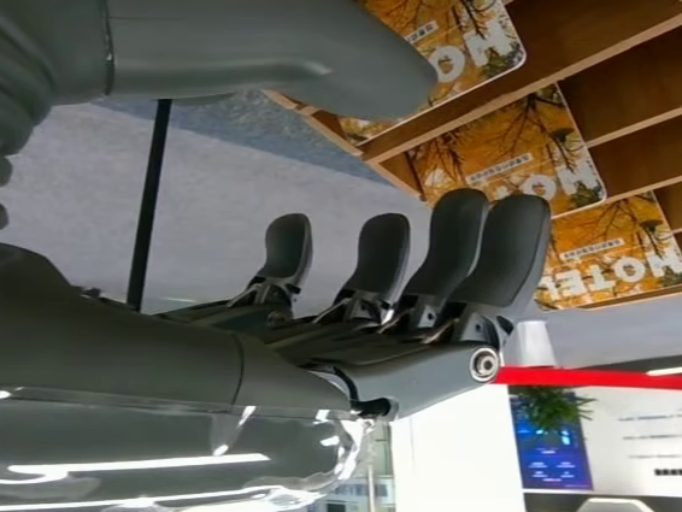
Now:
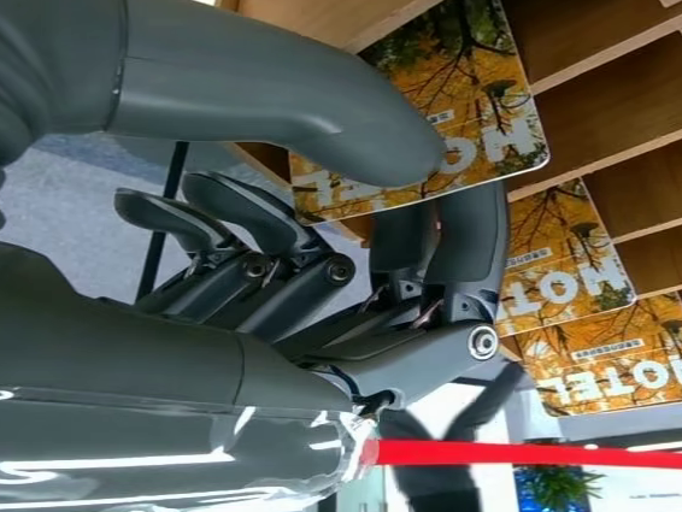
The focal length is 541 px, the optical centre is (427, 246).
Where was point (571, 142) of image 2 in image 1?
[547, 50]
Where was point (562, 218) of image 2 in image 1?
[541, 125]
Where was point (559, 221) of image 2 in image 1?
[539, 127]
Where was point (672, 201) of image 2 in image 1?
[641, 104]
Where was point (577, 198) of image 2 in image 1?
[555, 105]
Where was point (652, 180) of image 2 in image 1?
[623, 85]
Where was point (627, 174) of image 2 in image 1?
[601, 81]
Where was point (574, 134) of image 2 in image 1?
[547, 42]
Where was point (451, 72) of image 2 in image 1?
out of view
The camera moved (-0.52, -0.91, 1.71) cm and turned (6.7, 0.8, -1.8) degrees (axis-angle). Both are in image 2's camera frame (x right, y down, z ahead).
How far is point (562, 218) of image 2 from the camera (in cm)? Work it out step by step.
Same point in image 1: (541, 125)
Lens distortion: small
Without the rotation = (541, 125) rotated by (-6.7, -0.8, 1.8) degrees = (534, 194)
Parallax in x = 534 − 562 = -28 px
Pixels from centre = 534 − 427 = 107 px
Depth = (focal length × move right − pixels from centre × move ahead) ÷ parallax = (541 × (-0.52) − 107 × 1.71) ÷ (-28) = (-281.32 − 182.97) ÷ (-28) = -464.29 ÷ (-28) = 16.6 cm
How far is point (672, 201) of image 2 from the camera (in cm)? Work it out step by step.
Same point in image 1: (641, 104)
Lens distortion: small
Without the rotation = (641, 104) rotated by (-6.7, -0.8, 1.8) degrees = (631, 177)
Parallax in x = 631 − 672 = -41 px
Pixels from centre = 631 − 427 = 204 px
Depth = (focal length × move right − pixels from centre × move ahead) ÷ parallax = (541 × (-0.52) − 204 × 1.71) ÷ (-41) = (-281.32 − 348.84) ÷ (-41) = -630.16 ÷ (-41) = 15.4 cm
